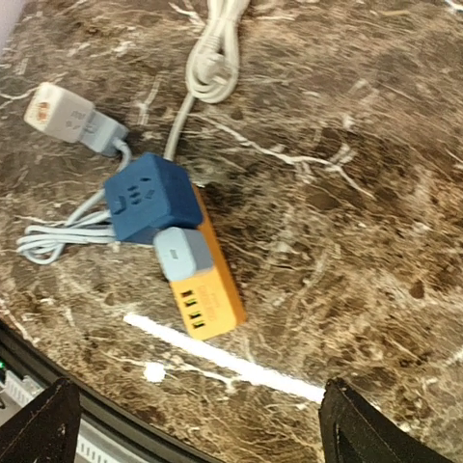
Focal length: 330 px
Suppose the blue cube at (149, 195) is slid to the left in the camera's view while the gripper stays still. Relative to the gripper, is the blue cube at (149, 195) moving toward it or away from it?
away from it
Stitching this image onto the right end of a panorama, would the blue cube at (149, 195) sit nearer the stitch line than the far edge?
yes
